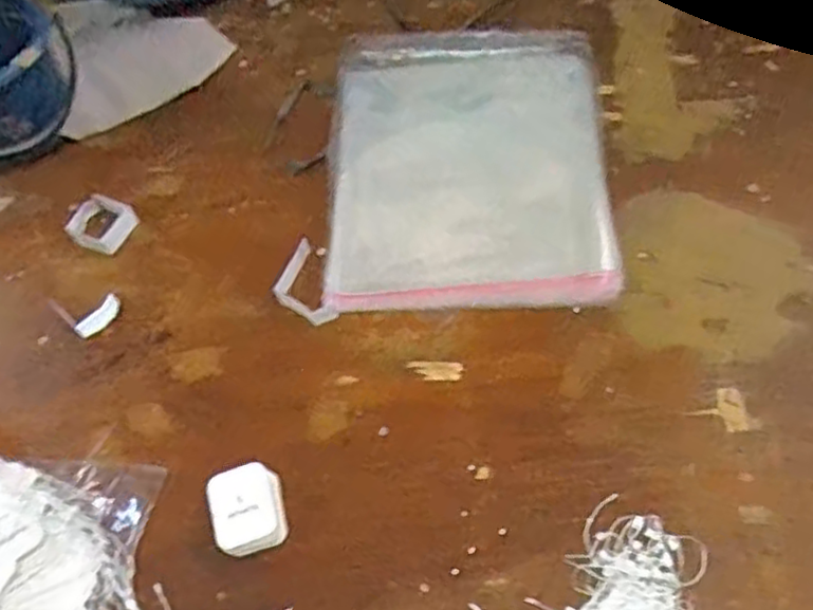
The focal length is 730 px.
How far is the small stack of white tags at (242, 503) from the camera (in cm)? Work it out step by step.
Endpoints: (239, 466), (255, 554)
Real span ≈ 7.9 cm
Span in the image = √((255 − 239)² + (554 − 466)²) = 89 px
Depth = focal length × real span ÷ span in the image = 730 × 7.9 ÷ 89 = 64.8 cm
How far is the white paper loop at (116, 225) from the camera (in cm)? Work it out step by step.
Endpoints: (119, 200), (83, 248)
Real span ≈ 6.8 cm
Span in the image = √((119 − 83)² + (248 − 200)²) = 60 px
Depth = focal length × real span ÷ span in the image = 730 × 6.8 ÷ 60 = 82.7 cm
